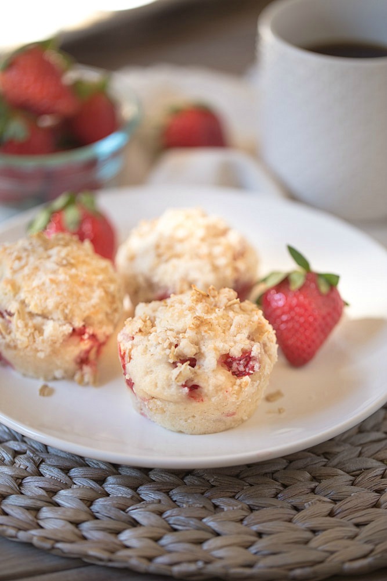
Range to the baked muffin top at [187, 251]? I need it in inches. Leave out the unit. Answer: 20.0
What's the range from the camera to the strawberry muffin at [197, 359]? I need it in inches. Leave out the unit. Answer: 17.4
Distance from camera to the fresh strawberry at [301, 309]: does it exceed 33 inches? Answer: no
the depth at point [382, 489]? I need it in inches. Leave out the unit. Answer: 17.6
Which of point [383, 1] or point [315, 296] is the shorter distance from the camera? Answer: point [315, 296]
